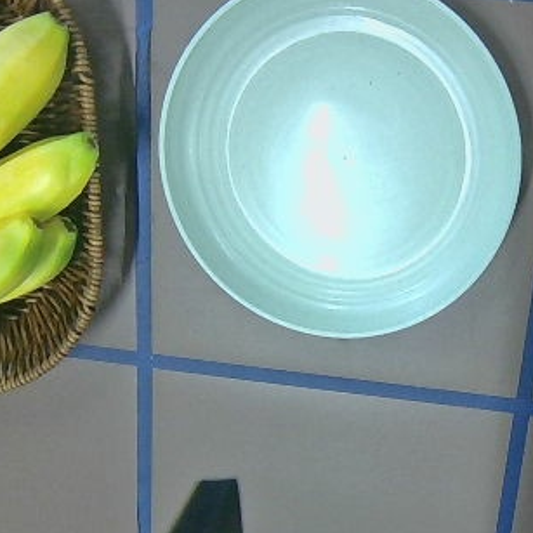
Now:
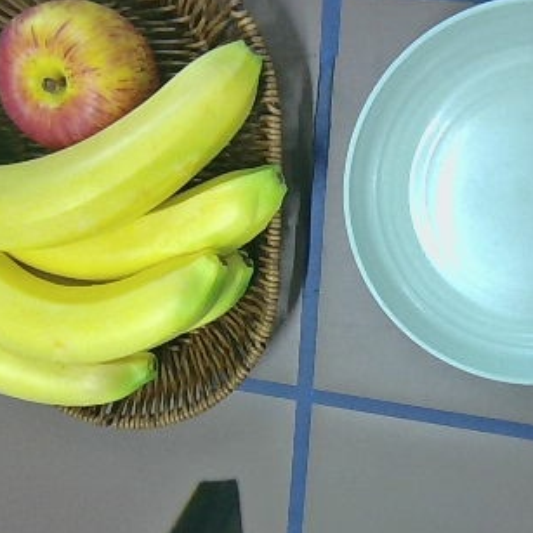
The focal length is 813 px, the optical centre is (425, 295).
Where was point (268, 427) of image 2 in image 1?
[111, 393]
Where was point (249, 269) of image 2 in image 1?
[71, 234]
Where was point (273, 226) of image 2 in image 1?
[92, 192]
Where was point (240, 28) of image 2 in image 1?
[48, 1]
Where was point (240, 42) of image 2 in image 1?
[46, 14]
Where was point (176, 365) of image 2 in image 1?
[14, 333]
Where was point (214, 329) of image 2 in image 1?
[49, 296]
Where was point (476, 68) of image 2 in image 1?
[279, 38]
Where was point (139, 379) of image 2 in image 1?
out of view
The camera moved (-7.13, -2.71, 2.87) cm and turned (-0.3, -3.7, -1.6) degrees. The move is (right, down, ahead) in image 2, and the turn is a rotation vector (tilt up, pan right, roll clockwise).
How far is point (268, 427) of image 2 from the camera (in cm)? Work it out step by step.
Same point in image 1: (111, 393)
Lens distortion: small
Corrected for the turn = (111, 393) rotated by (0.3, 3.7, 1.6) degrees = (168, 379)
Parallax in x = 168 - 268 = -100 px
Pixels from centre = 168 - 425 = -257 px
Depth = (focal length × move right - pixels from centre × move ahead) / parallax = (813 × (-7.13) - (-257) × 2.87) / (-100) = (-5796.69 - (-737.59)) / (-100) = -5059.1 / (-100) = 50.6 cm
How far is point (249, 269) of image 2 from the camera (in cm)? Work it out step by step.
Same point in image 1: (71, 234)
Lens distortion: small
Corrected for the turn = (71, 234) rotated by (0.3, 3.7, 1.6) degrees = (134, 222)
Parallax in x = 134 - 249 = -115 px
Pixels from centre = 134 - 425 = -291 px
Depth = (focal length × move right - pixels from centre × move ahead) / parallax = (813 × (-7.13) - (-291) × 2.87) / (-115) = (-5796.69 - (-835.17)) / (-115) = -4961.52 / (-115) = 43.1 cm
